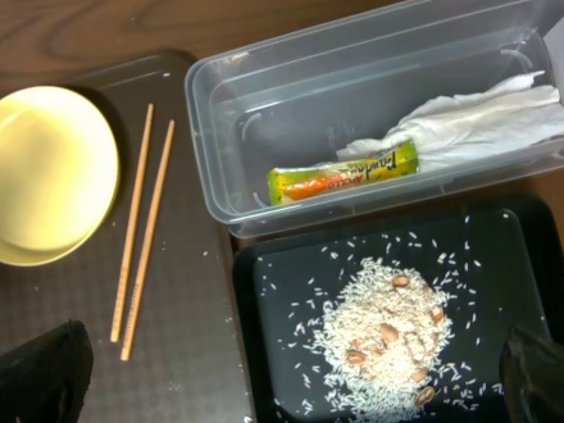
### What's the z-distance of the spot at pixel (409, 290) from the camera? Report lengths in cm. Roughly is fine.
37 centimetres

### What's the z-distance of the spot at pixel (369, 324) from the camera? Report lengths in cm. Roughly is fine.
37 centimetres

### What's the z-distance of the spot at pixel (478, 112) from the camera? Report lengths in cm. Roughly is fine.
36 centimetres

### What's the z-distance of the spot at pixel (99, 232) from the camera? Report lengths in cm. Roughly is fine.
42 centimetres

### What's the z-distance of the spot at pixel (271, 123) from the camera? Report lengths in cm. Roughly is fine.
41 centimetres

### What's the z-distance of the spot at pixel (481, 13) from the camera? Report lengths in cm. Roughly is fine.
33 centimetres

